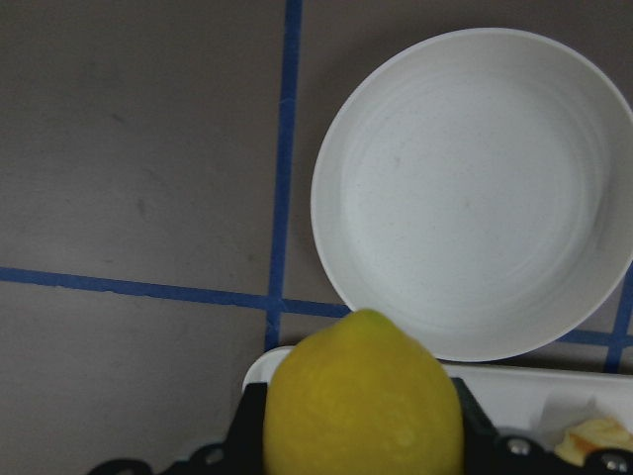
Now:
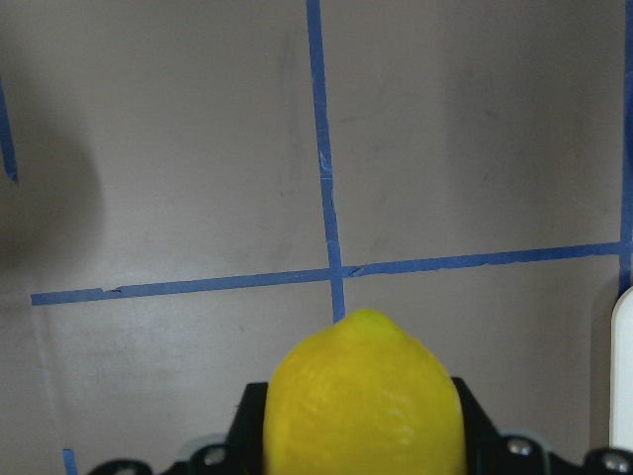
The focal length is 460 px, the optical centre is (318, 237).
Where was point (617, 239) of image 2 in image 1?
[264, 293]
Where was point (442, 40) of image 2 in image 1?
[64, 18]
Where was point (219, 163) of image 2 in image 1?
out of view
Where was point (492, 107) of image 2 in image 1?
[121, 110]
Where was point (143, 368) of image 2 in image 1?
out of view
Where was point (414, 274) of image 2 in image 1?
[28, 286]
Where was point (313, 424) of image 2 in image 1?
moved
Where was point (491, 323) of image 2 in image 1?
[115, 358]
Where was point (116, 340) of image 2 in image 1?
out of view
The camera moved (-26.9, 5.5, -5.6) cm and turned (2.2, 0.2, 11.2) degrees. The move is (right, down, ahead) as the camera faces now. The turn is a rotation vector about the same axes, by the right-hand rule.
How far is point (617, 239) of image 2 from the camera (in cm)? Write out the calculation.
In image 1: (264, 293)
Lens distortion: small
Without the rotation = (264, 293) rotated by (-2.2, -0.2, -11.2) degrees = (276, 321)
Parallax in x = 276 - 617 = -341 px
Pixels from centre = 276 - 318 = -42 px
Depth = (focal length × move right - pixels from centre × move ahead) / parallax = (460 × (-26.9) - (-42) × (-5.6)) / (-341) = (-12374 - 235.2) / (-341) = -12609.2 / (-341) = 37.0 cm
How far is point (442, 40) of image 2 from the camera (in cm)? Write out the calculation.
In image 1: (64, 18)
Lens distortion: small
Without the rotation = (64, 18) rotated by (-2.2, -0.2, -11.2) degrees = (30, 91)
Parallax in x = 30 - 442 = -412 px
Pixels from centre = 30 - 318 = -288 px
Depth = (focal length × move right - pixels from centre × move ahead) / parallax = (460 × (-26.9) - (-288) × (-5.6)) / (-412) = (-12374 - 1612.8) / (-412) = -13986.8 / (-412) = 33.9 cm
